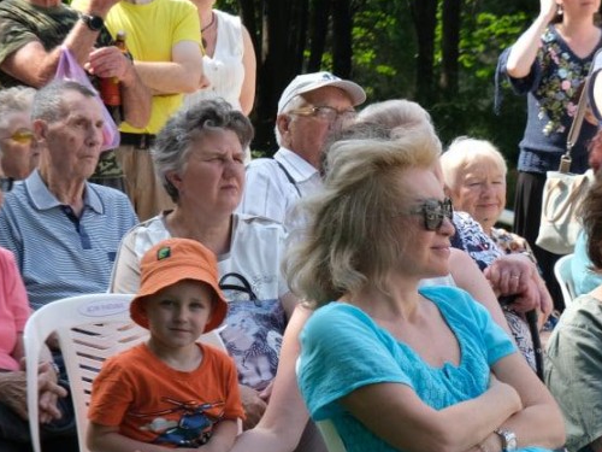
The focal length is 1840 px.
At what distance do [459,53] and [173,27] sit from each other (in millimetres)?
13294

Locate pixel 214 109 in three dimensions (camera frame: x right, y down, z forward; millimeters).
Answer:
(-301, -409, 6509)

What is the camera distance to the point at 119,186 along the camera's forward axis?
8.52 meters

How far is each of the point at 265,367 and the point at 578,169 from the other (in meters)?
3.16

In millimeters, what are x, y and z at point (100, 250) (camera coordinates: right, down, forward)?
(-737, 89, 6839)

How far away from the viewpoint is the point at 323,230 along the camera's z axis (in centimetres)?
462

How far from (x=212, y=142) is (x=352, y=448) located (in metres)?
2.25

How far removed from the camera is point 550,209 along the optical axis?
8.13 metres

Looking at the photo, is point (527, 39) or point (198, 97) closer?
point (198, 97)

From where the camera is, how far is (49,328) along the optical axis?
5.78 metres

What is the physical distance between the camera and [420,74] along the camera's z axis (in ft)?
69.1

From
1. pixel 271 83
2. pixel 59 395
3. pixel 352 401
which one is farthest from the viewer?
pixel 271 83

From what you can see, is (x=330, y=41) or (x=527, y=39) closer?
(x=527, y=39)

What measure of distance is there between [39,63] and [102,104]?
2.18 feet

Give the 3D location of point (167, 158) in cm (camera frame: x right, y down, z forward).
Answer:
(-46, -23, 643)

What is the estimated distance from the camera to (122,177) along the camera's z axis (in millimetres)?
8526

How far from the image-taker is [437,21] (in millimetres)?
22671

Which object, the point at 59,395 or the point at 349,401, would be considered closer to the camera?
the point at 349,401

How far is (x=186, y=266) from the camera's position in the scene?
555 cm

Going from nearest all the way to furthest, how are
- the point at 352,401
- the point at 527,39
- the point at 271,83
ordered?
1. the point at 352,401
2. the point at 527,39
3. the point at 271,83

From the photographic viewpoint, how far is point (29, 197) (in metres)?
6.86

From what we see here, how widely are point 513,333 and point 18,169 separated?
283 centimetres

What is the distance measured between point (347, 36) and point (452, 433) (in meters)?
18.1
